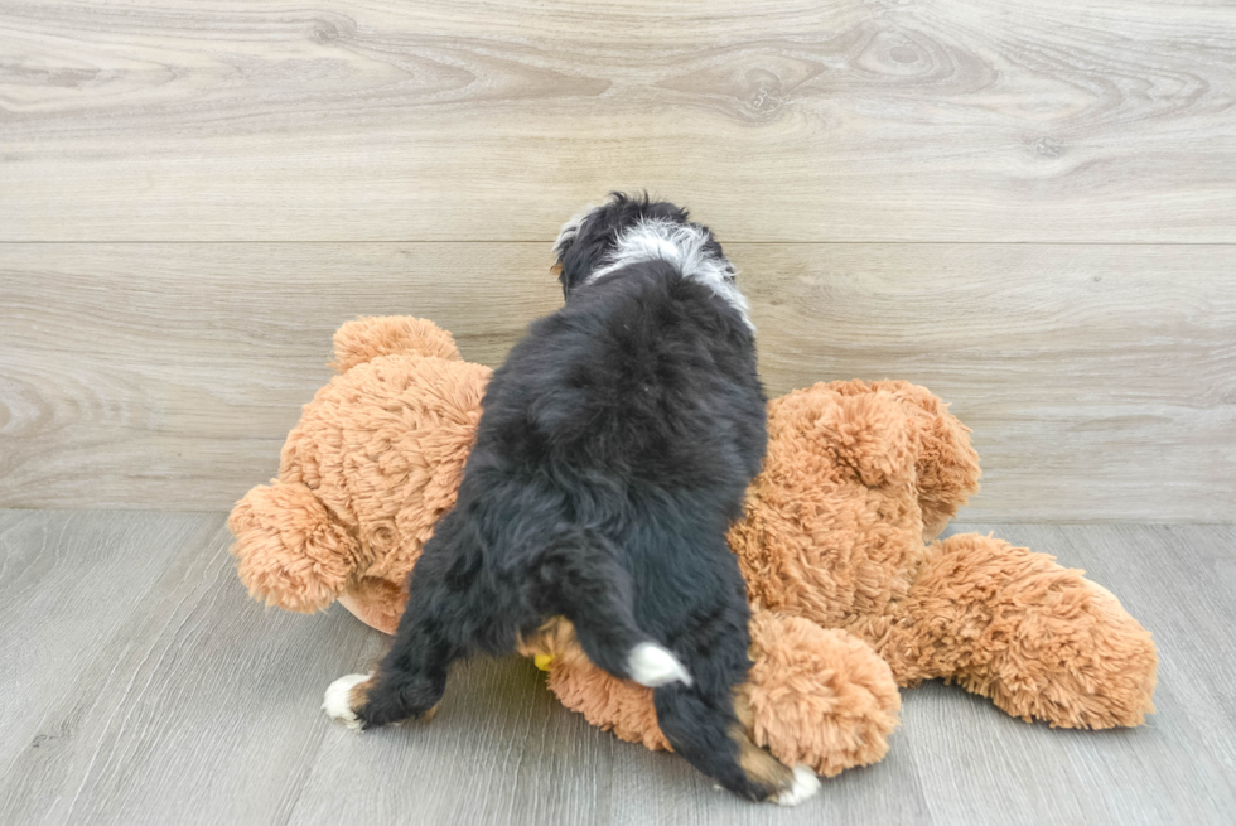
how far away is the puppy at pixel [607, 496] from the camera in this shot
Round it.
Roughly 66 cm.
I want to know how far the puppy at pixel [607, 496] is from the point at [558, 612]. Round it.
About 7 cm apart.
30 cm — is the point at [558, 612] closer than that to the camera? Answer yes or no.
no
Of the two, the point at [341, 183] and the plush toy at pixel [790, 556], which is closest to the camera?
The plush toy at pixel [790, 556] is the nearer one.
